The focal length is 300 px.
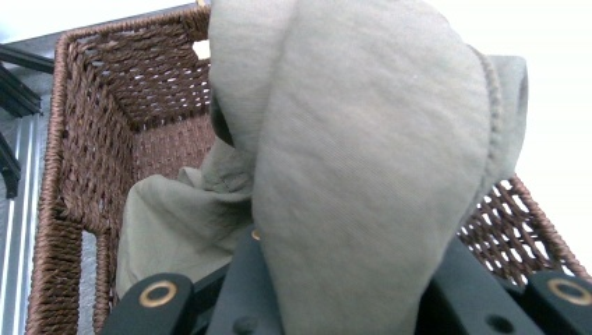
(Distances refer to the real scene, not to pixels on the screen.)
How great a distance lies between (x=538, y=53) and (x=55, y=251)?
0.53 metres

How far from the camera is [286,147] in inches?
2.56

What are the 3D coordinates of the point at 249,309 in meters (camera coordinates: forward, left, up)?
(0.061, 0.010, -0.029)

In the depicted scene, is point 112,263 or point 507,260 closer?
point 507,260

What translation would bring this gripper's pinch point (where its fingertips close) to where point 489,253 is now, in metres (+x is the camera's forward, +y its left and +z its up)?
(0.089, -0.121, -0.050)

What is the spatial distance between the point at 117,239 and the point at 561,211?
1.282ft

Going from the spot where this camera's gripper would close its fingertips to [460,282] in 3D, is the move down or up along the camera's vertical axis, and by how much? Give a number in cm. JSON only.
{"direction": "down", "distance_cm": 1.7}

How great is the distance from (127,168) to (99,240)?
9.6cm

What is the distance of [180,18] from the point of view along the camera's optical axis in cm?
24.5

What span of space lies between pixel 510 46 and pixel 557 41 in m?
0.06

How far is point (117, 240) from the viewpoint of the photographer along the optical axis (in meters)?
0.23

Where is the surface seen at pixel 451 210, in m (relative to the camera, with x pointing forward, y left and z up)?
(0.060, -0.031, -0.008)

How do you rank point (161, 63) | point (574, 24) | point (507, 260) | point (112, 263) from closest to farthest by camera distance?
point (507, 260) → point (112, 263) → point (161, 63) → point (574, 24)

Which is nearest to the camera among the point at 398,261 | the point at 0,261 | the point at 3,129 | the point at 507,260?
the point at 398,261

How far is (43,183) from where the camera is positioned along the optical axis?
0.17 metres

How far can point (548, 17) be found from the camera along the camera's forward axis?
1.358 ft

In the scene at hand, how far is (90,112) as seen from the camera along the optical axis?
0.773ft

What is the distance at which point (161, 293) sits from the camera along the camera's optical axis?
0.07m

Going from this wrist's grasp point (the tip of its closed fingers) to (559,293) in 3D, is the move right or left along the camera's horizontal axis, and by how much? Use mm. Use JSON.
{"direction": "right", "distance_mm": 46}

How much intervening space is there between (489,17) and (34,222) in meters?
1.26

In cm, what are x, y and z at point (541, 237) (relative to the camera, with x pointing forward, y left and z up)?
(16.1, -13.1, -3.8)

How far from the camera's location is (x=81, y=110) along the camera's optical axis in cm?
22.4

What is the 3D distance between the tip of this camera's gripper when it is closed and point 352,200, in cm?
5.5

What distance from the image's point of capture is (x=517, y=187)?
0.550 feet

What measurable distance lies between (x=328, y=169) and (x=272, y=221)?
0.02 metres

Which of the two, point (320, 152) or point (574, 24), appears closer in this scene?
point (320, 152)

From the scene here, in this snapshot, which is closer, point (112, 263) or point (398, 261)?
point (398, 261)
